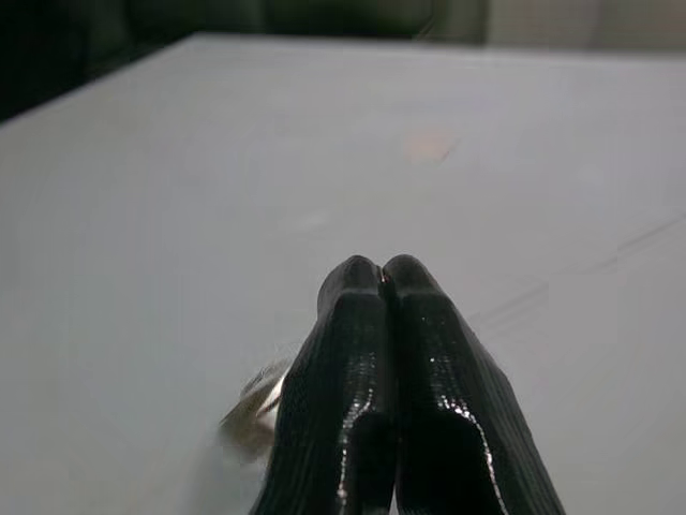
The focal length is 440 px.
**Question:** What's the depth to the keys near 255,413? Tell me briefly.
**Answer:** About 150 mm.

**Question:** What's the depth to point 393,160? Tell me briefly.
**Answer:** About 322 mm.

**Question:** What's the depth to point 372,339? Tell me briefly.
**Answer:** About 66 mm.

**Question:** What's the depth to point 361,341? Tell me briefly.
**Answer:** About 65 mm.

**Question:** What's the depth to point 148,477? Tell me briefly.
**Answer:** About 135 mm.

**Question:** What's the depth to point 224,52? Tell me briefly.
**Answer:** About 917 mm.

